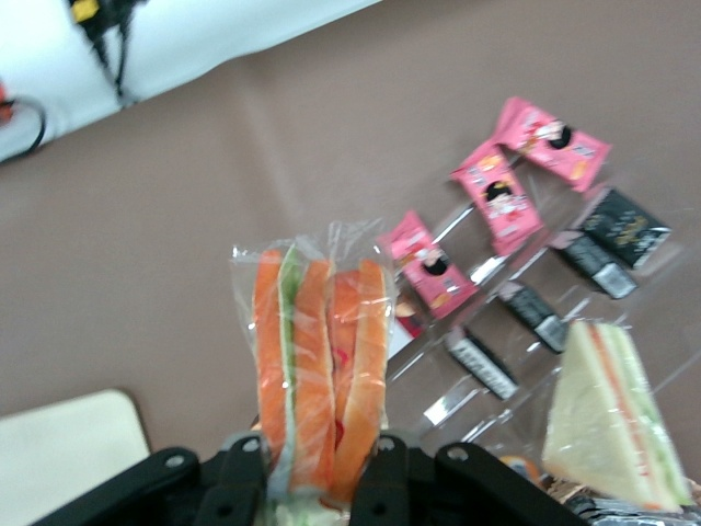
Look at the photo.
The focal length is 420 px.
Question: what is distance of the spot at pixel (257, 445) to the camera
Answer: 11.0cm

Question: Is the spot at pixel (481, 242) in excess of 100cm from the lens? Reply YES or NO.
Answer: NO

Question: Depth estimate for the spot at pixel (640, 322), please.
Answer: 53.1cm

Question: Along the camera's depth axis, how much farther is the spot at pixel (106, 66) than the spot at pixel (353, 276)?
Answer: 41.8cm

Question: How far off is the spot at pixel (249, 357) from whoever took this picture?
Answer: 58.6cm

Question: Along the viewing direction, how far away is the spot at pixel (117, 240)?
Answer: 59.2cm

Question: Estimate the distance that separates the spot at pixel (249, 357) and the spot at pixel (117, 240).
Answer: 24.9cm

